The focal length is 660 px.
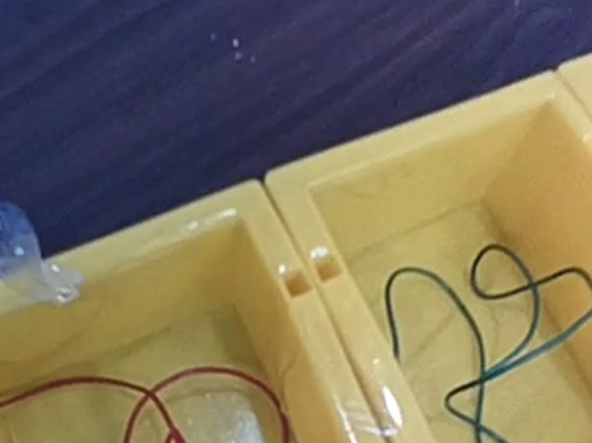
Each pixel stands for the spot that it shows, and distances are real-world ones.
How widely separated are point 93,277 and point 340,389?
7.4cm

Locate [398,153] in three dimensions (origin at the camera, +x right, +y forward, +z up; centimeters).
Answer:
(3.2, 20.4, 2.1)

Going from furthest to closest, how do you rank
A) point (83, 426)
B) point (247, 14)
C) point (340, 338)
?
point (247, 14) > point (83, 426) > point (340, 338)

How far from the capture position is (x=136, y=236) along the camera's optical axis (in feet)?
0.60

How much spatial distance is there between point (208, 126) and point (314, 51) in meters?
0.07

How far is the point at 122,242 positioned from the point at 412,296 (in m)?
0.13

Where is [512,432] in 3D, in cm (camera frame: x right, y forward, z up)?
(8.8, 24.5, -8.2)

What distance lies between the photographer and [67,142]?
0.931 ft

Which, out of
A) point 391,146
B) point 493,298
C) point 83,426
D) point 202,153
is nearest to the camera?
point 391,146

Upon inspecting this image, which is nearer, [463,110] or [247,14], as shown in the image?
[463,110]

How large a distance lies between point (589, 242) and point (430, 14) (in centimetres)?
16.5

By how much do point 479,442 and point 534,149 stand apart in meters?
0.11

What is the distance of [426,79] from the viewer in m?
0.32

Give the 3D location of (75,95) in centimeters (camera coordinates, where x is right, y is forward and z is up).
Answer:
(-10.3, 29.6, 6.0)

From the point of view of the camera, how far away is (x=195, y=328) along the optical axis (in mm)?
248

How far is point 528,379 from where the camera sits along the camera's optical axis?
25.5 cm

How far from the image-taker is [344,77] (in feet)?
1.03

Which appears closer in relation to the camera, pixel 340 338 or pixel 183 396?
pixel 340 338

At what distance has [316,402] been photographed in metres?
0.18

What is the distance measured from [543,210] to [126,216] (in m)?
0.17

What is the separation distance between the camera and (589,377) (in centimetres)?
25.3

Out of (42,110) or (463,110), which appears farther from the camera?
(42,110)

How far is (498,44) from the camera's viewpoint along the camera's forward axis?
33.6 centimetres
